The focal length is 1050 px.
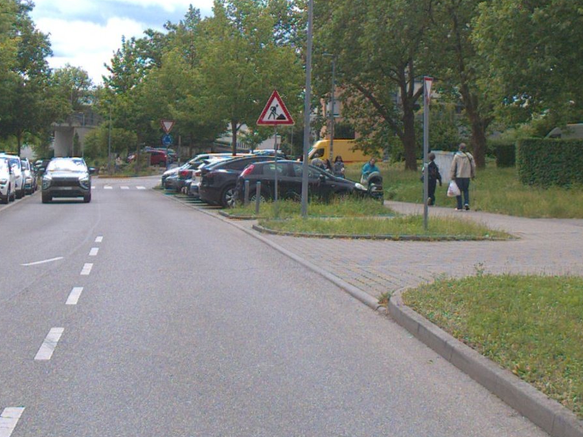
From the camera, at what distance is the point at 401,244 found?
61.5 ft

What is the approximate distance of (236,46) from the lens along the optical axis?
142 ft

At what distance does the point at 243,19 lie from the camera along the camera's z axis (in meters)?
43.9

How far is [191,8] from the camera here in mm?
59741

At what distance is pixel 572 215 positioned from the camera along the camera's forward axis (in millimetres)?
25818

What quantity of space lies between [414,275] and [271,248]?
507cm

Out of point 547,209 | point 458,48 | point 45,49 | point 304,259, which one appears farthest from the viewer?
point 45,49

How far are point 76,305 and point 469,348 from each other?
4.35m

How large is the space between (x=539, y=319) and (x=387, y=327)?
4.40 ft

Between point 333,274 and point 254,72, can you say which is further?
point 254,72

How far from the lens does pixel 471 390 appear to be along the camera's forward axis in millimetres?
7017

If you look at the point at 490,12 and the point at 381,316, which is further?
the point at 490,12

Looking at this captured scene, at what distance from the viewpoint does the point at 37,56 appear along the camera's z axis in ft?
189

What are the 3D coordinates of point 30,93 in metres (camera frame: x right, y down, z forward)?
(-14.18, -6.44, 55.74)

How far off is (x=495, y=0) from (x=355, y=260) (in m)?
20.1

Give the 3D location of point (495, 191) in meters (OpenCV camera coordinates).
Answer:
(6.46, -0.83, 33.76)

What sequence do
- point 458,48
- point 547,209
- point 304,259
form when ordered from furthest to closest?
point 458,48 > point 547,209 > point 304,259

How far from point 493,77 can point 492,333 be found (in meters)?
31.2

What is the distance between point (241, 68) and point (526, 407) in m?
37.8

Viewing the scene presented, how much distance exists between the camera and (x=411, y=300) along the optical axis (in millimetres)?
10136

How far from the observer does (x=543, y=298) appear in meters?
9.85

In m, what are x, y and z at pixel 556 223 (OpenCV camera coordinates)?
(5.88, 0.09, 23.83)

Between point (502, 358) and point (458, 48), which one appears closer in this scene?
point (502, 358)
